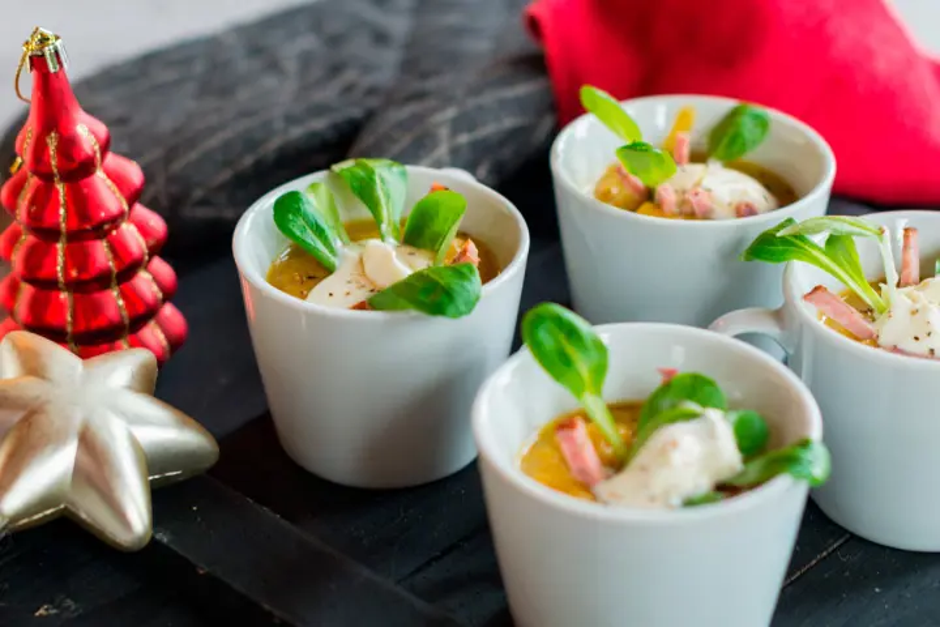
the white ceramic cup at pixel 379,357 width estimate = 9 cm
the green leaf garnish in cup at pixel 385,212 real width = 4 cm
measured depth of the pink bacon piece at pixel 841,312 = 52 cm
